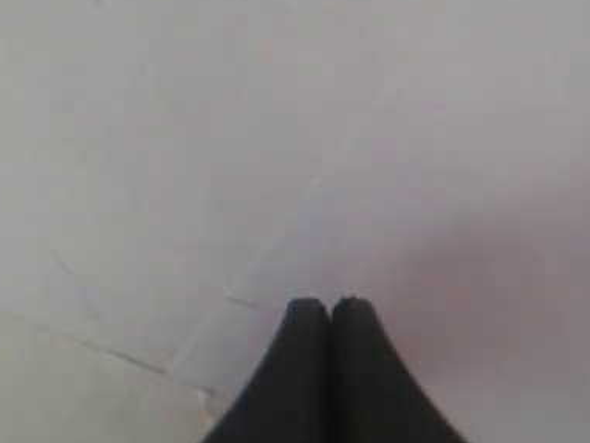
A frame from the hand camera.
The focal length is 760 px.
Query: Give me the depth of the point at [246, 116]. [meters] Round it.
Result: The camera is 0.13 meters from the point at [246, 116].
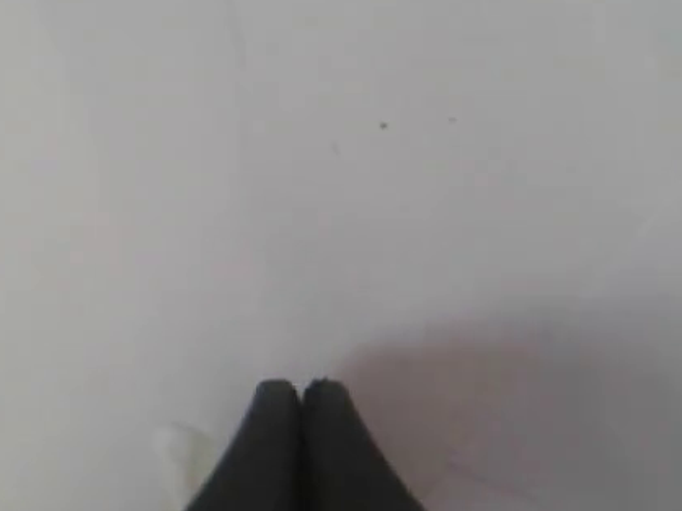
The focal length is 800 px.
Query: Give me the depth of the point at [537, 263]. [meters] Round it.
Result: The camera is 0.13 meters from the point at [537, 263].
